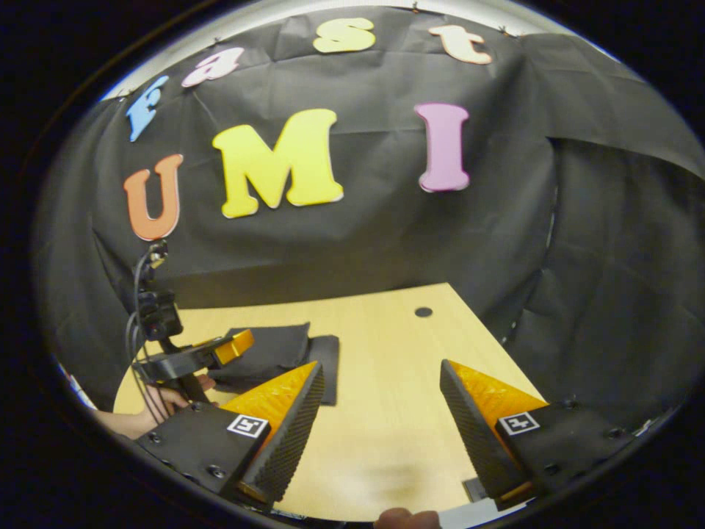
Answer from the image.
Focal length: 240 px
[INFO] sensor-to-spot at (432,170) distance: 575 mm
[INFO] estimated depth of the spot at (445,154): 553 mm
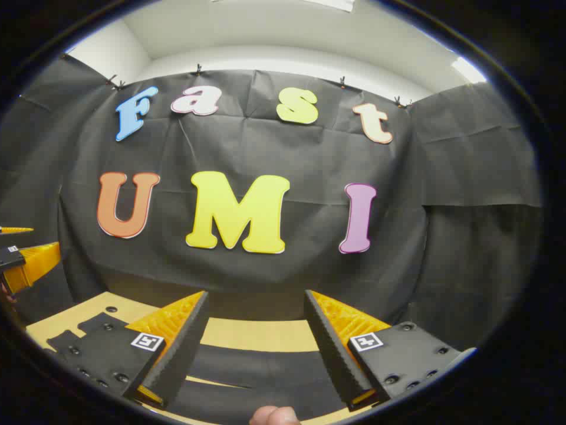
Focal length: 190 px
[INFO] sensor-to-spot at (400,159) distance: 779 mm
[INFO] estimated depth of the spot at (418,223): 767 mm
